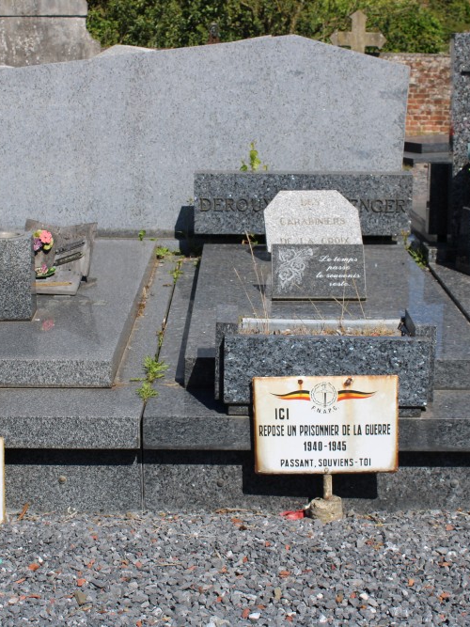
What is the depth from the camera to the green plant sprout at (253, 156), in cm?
761.3
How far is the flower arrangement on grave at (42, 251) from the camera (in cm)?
582.8
